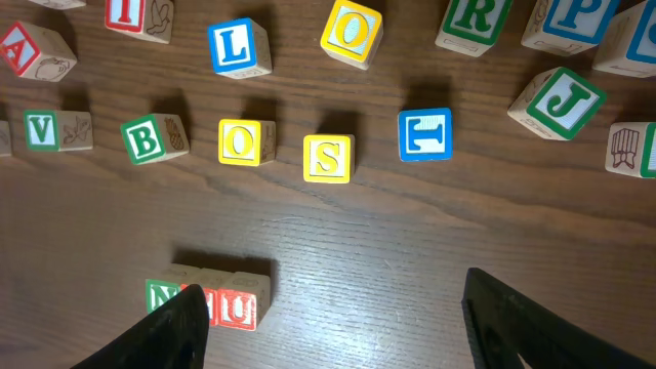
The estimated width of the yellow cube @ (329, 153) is 3 centimeters.
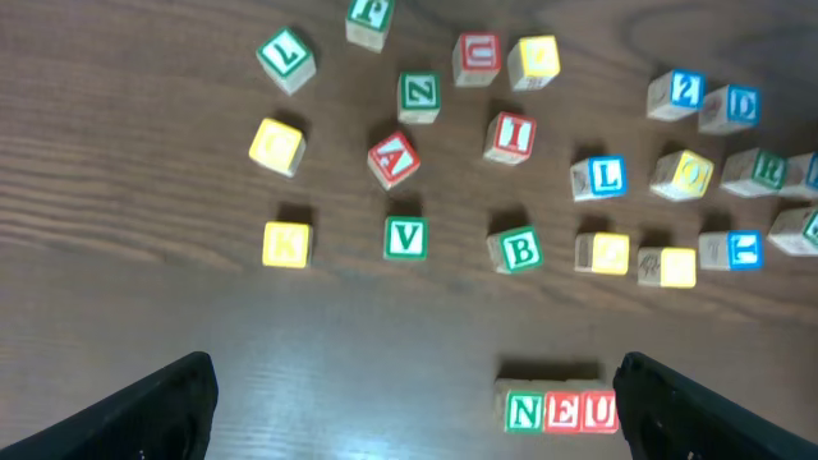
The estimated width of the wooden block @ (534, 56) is 4 centimeters.
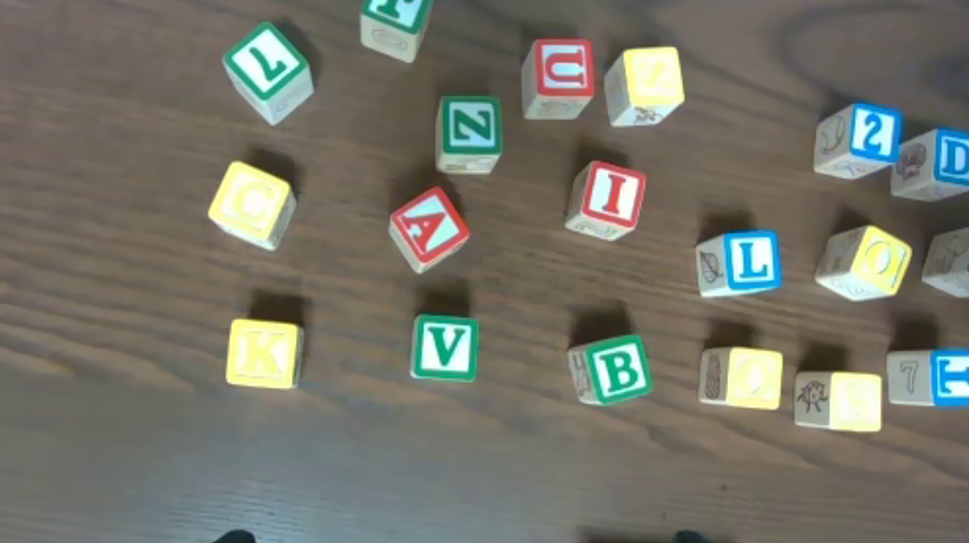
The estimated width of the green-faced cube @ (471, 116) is 3 centimeters.
